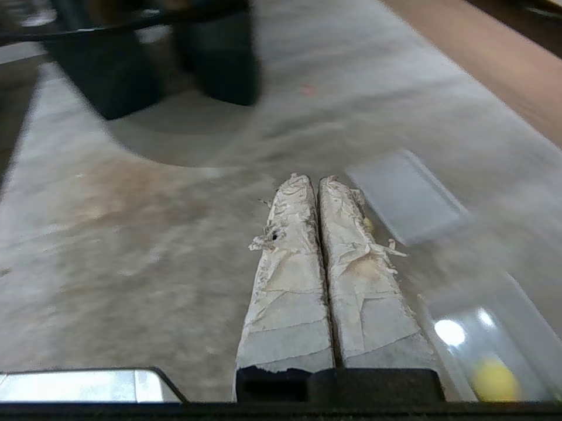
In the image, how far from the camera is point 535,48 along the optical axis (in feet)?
4.190

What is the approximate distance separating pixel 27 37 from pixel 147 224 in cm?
47.9

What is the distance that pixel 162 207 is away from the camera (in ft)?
3.294

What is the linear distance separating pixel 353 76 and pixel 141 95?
733 mm

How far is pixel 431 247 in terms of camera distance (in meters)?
0.822

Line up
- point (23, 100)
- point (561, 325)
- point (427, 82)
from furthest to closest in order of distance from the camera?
point (23, 100), point (427, 82), point (561, 325)

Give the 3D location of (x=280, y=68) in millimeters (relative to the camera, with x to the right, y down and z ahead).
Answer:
(-2, -528, 1392)

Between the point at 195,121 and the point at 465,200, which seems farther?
the point at 195,121

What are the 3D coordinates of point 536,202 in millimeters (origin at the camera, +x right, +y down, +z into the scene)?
(596, -20, 867)

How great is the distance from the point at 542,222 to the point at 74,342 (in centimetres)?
104.8

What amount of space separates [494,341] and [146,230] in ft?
2.643

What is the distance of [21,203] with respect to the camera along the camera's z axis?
1.089 meters

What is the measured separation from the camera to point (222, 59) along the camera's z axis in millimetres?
1146

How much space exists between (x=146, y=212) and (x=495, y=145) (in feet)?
3.126

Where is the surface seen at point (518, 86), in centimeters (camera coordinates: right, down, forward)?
(74.3, -38.8, 116.1)

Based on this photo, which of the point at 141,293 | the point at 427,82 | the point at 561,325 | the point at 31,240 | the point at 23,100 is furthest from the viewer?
the point at 23,100

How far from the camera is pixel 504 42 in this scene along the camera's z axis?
1326mm

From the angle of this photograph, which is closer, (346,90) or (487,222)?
(487,222)

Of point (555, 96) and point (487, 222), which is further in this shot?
point (555, 96)

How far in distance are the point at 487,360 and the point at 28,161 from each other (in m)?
1.382

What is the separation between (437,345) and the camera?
2.266 feet

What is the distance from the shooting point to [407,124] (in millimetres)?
1098

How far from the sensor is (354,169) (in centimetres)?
100.1
